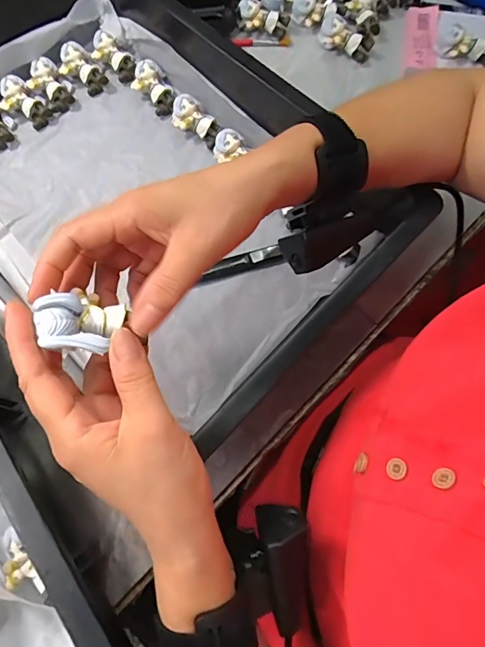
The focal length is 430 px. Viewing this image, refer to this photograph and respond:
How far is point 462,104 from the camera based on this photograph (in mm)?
297

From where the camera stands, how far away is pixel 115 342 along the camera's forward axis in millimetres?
222

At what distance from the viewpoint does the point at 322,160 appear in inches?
10.47

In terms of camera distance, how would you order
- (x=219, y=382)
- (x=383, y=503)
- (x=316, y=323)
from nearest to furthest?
(x=383, y=503)
(x=316, y=323)
(x=219, y=382)

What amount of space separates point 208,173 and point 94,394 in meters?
0.144

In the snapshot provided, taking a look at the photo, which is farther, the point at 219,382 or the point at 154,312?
the point at 219,382

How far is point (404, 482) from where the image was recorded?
0.797ft

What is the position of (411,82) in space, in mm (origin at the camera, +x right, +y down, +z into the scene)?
(118, -170, 294)

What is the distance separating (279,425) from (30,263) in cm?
27.2

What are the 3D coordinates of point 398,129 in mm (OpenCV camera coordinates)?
(108, -136, 295)

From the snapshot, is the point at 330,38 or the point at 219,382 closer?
the point at 219,382

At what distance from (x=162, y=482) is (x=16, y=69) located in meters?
0.450

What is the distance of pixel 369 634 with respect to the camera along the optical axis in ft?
0.722

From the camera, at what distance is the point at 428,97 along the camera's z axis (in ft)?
0.964

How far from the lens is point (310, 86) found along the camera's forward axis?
0.473 m

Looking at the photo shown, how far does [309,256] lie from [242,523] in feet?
0.898

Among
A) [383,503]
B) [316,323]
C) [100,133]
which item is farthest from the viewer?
[100,133]

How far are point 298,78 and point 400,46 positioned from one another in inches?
4.66

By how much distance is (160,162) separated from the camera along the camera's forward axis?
437 mm

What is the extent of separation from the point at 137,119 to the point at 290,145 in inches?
10.45

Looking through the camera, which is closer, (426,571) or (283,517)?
(426,571)

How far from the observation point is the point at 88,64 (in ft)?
1.412

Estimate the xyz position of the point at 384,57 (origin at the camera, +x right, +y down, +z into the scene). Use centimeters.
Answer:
(15.9, -30.3, 47.1)
